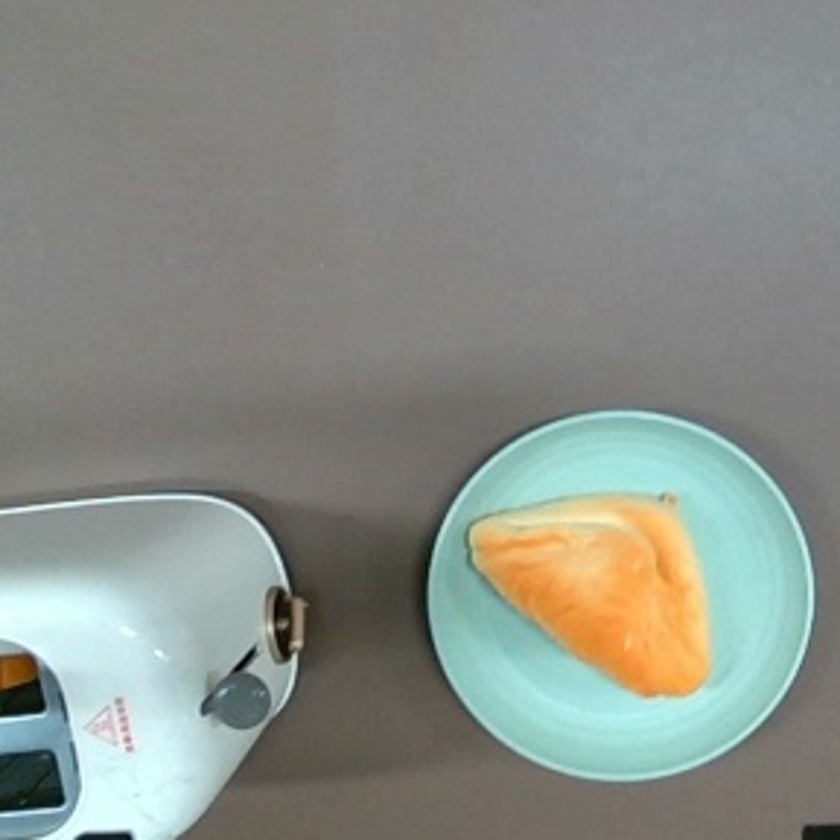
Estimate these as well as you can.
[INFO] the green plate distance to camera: 608 mm
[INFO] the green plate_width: 200 mm
